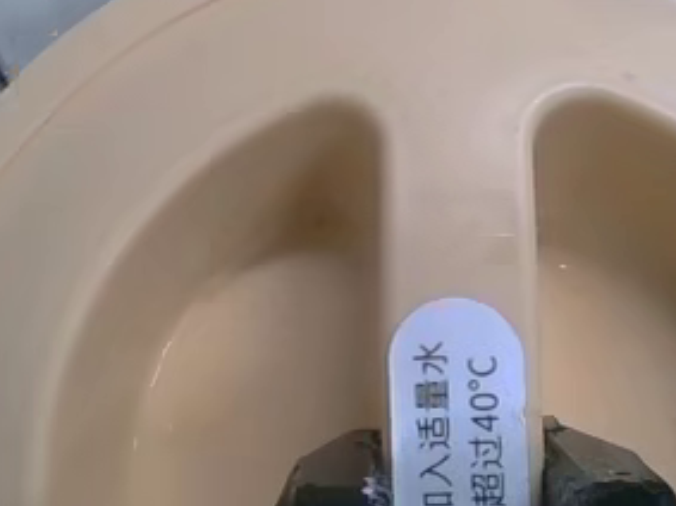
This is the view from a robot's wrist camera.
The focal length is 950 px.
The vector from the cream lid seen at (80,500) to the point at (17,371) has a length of 16 mm.
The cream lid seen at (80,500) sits 102 mm from the camera.
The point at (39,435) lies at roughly 100 mm from the camera.
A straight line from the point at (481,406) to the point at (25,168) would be 60 mm long.
